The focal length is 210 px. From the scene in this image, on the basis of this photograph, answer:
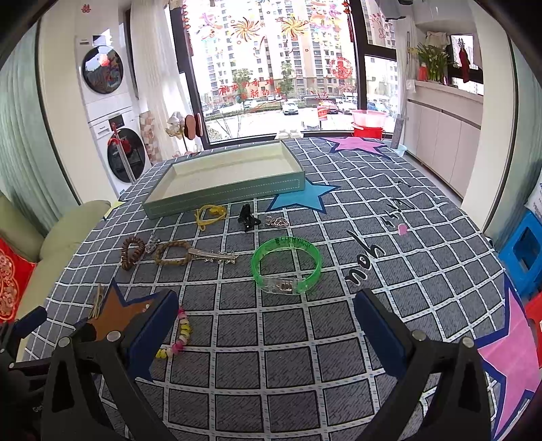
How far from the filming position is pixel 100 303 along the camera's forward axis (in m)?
0.206

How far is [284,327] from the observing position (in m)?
0.171

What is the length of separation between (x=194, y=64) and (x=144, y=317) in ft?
7.991

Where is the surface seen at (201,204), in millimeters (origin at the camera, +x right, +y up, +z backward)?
(-108, 46, -342)

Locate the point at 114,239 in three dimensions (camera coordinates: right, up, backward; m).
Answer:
(-0.282, -0.015, -0.316)

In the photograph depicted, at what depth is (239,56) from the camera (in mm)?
1542

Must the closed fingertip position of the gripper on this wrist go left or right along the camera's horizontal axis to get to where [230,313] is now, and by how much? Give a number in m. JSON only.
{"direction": "left", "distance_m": 0.035}

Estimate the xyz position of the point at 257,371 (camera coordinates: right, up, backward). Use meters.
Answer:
(-0.006, -0.114, -0.142)

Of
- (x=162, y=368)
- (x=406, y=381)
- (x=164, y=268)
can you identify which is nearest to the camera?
(x=406, y=381)

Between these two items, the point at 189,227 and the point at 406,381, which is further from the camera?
the point at 189,227

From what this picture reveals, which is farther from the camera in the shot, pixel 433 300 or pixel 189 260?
pixel 189 260

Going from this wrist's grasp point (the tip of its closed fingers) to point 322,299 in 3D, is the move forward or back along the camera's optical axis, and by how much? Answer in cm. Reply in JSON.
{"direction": "forward", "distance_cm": 5.9}

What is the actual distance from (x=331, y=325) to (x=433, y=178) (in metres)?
1.995

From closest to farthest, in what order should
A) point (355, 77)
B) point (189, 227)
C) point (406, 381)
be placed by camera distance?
point (406, 381) → point (189, 227) → point (355, 77)

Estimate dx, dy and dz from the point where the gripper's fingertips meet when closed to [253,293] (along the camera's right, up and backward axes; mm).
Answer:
(-13, -26, -74)

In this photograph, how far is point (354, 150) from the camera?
1.586 feet

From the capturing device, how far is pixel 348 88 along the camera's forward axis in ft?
5.531

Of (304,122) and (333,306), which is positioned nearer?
(333,306)

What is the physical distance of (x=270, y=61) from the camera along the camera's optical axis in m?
1.577

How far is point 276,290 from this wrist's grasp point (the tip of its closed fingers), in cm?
7.2

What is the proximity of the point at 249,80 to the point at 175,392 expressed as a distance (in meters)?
2.325

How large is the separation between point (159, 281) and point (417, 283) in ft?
0.988

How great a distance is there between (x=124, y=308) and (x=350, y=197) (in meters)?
0.365

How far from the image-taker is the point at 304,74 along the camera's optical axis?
1645 millimetres

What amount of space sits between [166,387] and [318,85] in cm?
236.8

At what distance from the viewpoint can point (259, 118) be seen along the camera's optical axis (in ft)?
6.555

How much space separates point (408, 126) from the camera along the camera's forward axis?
1.594 m
